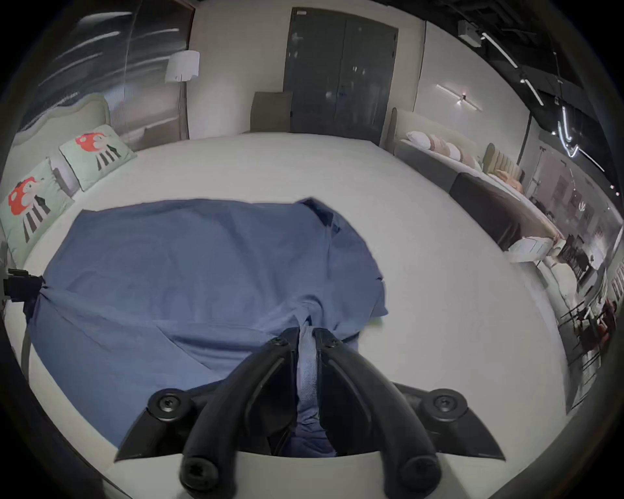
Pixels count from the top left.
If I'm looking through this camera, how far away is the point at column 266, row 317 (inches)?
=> About 5.1 in.
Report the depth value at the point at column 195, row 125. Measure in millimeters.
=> About 1801 mm.
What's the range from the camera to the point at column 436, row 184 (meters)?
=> About 1.440 m.
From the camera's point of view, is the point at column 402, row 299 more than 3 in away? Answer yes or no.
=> Yes.
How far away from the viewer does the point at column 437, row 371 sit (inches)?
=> About 4.4 in.
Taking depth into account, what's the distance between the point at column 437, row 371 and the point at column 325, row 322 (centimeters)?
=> About 11.2 cm.
